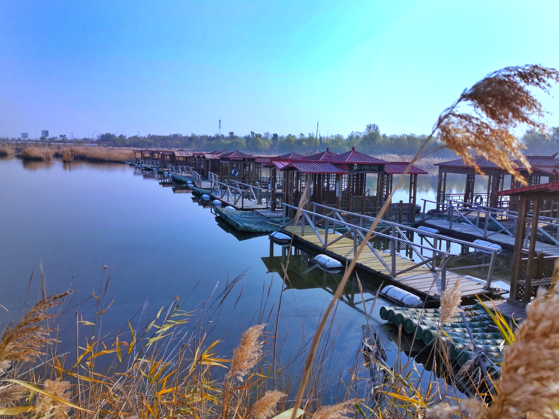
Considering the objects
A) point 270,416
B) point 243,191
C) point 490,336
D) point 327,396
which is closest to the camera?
point 270,416

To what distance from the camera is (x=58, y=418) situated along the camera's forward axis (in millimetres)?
1551

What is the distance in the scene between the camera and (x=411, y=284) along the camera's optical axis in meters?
8.06

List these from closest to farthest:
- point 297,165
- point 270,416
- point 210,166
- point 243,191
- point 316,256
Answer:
point 270,416 < point 316,256 < point 297,165 < point 243,191 < point 210,166

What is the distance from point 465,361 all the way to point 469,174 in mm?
14248

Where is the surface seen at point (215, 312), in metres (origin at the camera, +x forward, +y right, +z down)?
(6.91, -1.12, 1.82)

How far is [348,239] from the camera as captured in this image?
1255 cm

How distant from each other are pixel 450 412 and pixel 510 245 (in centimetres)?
1284

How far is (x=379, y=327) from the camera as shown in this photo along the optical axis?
672 centimetres

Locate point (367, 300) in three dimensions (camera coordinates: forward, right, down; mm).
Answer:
(8336, 1868, 1926)

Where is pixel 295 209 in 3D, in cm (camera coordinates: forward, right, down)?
(1498, 60, 1)

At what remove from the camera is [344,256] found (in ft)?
34.3

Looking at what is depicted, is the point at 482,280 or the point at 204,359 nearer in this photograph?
the point at 204,359

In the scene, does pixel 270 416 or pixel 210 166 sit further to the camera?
pixel 210 166

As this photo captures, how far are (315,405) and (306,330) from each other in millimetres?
3923

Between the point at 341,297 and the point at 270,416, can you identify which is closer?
the point at 270,416

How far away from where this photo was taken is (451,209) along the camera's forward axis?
48.1ft

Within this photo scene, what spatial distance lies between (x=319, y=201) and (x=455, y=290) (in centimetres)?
1385

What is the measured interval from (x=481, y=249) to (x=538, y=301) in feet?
25.3

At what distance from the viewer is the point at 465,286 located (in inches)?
300

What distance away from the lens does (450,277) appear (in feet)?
26.9

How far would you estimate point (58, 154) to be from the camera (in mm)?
64125

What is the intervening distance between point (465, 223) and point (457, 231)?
1.56m
